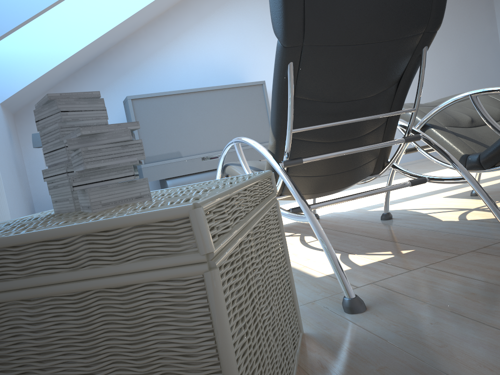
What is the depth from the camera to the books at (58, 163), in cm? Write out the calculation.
Edges: (64, 93), (80, 210)
Physical span parallel to the image plane ≈ 31.2 cm
Apparent span = √((80 - 64)² + (210 - 93)²) = 118 px
Focal length ≈ 430 px
Depth = focal length · physical span / apparent span = 430 · 31.2 / 118 = 113.7 cm
